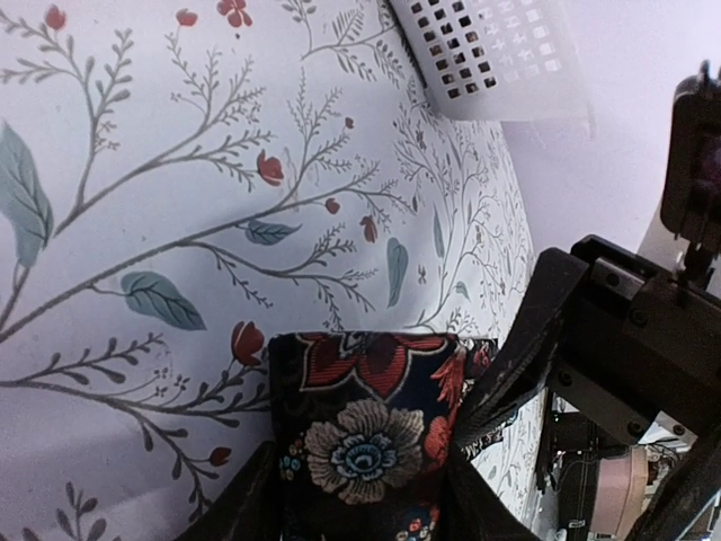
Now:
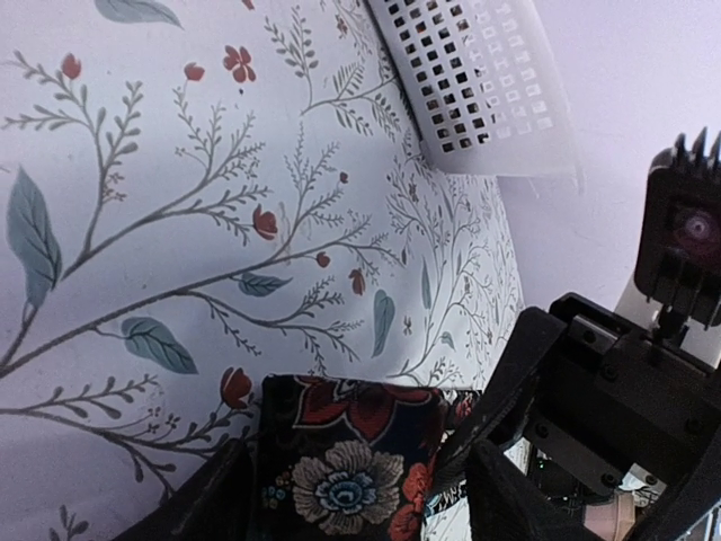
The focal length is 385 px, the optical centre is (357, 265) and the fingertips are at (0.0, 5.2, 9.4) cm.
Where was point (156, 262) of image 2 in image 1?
[155, 212]
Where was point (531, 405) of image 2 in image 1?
[554, 351]
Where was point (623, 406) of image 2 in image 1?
[650, 352]
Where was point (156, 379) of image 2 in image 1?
[161, 337]
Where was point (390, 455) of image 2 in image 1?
[408, 412]
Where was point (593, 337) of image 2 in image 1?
[616, 280]
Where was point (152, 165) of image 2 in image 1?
[147, 111]
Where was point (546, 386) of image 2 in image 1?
[569, 331]
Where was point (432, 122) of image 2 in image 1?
[436, 68]
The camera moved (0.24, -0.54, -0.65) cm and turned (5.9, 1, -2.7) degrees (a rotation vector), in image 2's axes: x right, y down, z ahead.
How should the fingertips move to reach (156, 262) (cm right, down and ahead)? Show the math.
Match in image 1: (155, 212)
Lens distortion: too large to triangulate
Depth by eye: about 8.7 cm
Right of the camera: about -5.0 cm
Down from the camera: about -0.1 cm
From the fingertips = (right, down, depth) - fingertips = (-5.0, -0.1, 8.7) - (0.0, 5.2, 9.4) = (-5.0, -5.3, -0.7) cm
Is that point where the fingertips would close? no
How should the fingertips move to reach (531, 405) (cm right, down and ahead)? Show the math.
Match in image 1: (554, 351)
Lens distortion: noticeable, but triangulation still works here
With the camera's turn undone = (554, 351) rotated by (-5.9, -1, 2.7) degrees = (546, 402)
Parallax in x = 546 - 531 = 15 px
Pixels from centre = 546 - 357 = 189 px
Depth = (focal length * move right - pixels from centre * move ahead) / parallax = (385 * 0.24 - 189 * (-0.65)) / 15 = (92.4 - (-122.85)) / 15 = 215.25 / 15 = 14.3 cm
Right of the camera: about 7.3 cm
Down from the camera: about 5.9 cm
From the fingertips = (right, down, depth) - fingertips = (7.3, 5.9, 14.3) - (0.0, 5.2, 9.4) = (7.3, 0.7, 4.9) cm
Is that point where the fingertips would close? no
